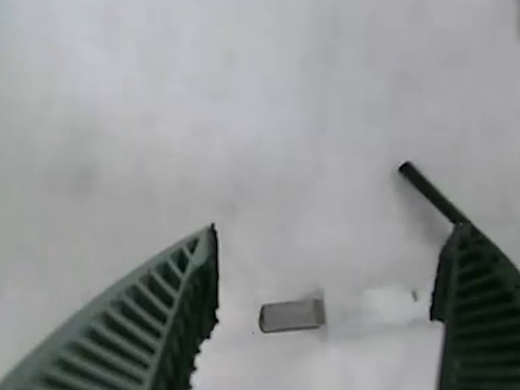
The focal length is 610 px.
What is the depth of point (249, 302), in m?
0.165
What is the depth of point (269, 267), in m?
0.166
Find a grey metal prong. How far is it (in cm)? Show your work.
Pixel: (295, 317)
Edge pixels: (257, 318), (325, 312)
Span in pixels = √((325 - 257)² + (318 - 312)²) = 68 px
Actual span ≈ 1.8 cm
Depth = focal length · actual span / span in pixels = 610 · 1.8 / 68 = 16.1 cm
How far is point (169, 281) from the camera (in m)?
0.112
